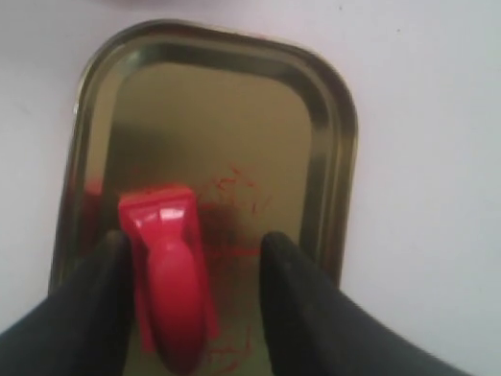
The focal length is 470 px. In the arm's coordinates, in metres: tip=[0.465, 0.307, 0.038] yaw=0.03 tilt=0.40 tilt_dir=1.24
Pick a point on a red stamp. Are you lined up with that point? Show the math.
Red stamp: at (167, 287)
Spot straight below the gripper: (199, 291)
Offset right in the picture ≈ -0.010 m
Offset up in the picture ≈ 0.005 m
Picture right, in the arm's axes = (cos(yaw), sin(yaw)) = (cos(0.03), sin(0.03)) = (1.000, 0.030)
Picture up, in the arm's axes = (-sin(yaw), cos(yaw)) = (-0.030, 1.000)
Move = offset right · picture right + offset up · picture up = -0.010 · (1.000, 0.030) + 0.005 · (-0.030, 1.000) = (-0.010, 0.005) m
Goal = tip + move = (0.465, 0.307) + (-0.010, 0.005) = (0.455, 0.312) m
Distance to move = √((-0.010)² + 0.005²) = 0.011 m
Lined up (within 0.02 m)? 0.011 < 0.02, so yes
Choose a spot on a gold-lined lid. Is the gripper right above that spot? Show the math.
Gold-lined lid: at (218, 55)
Spot straight below the gripper: (199, 291)
Offset right in the picture ≈ 0.009 m
Offset up in the picture ≈ 0.066 m
Picture right, in the arm's axes = (cos(yaw), sin(yaw)) = (cos(0.03), sin(0.03)) = (1.000, 0.030)
Picture up, in the arm's axes = (-sin(yaw), cos(yaw)) = (-0.030, 1.000)
Move = offset right · picture right + offset up · picture up = 0.009 · (1.000, 0.030) + 0.066 · (-0.030, 1.000) = (0.007, 0.066) m
Goal = tip + move = (0.465, 0.307) + (0.007, 0.066) = (0.472, 0.373) m
Distance to move = √(0.007² + 0.066²) = 0.066 m
Lined up (within 0.02 m)? 0.066 ≥ 0.02, so no
